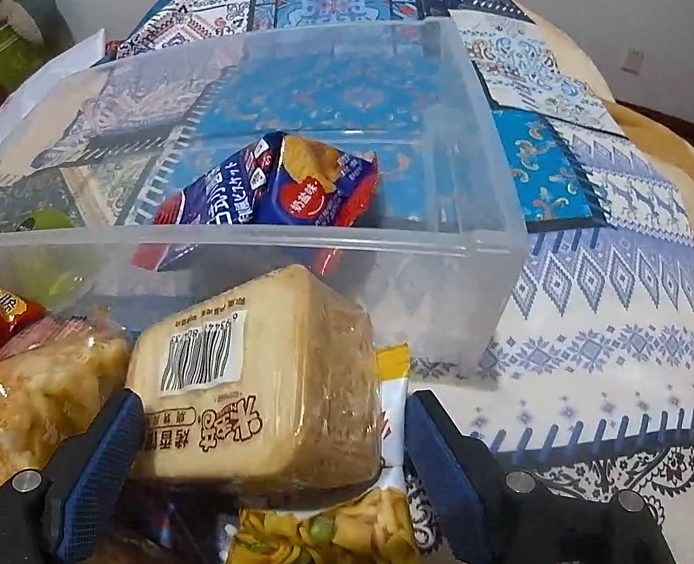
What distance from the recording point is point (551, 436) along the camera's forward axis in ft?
0.43

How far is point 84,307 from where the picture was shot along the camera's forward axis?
15.7 cm

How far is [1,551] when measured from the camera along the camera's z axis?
40 mm

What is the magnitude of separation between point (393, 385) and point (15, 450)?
0.11 m

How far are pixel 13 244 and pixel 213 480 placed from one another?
0.378 feet

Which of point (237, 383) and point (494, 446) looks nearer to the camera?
point (237, 383)

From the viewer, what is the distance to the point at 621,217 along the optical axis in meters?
0.19

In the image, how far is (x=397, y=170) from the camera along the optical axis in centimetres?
22.6

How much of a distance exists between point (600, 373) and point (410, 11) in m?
0.42

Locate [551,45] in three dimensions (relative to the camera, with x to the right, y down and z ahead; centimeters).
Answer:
(24.7, -26.5, 38.4)

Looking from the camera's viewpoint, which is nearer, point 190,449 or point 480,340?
point 190,449

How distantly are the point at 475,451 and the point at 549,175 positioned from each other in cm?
17.6

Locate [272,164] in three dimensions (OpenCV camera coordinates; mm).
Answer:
(-27, -45, 154)

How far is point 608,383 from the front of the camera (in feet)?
0.46

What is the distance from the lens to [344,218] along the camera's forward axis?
0.529ft

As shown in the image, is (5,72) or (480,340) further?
(5,72)

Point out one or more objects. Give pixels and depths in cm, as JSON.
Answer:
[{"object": "blue foil packet", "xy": [275, 195], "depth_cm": 15.0}, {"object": "patterned quilt", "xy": [621, 284], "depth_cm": 16.5}, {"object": "tan wrapped block", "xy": [262, 377], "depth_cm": 9.1}, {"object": "yellow chip packet", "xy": [330, 548], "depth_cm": 10.2}]

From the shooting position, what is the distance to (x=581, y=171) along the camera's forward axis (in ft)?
0.68
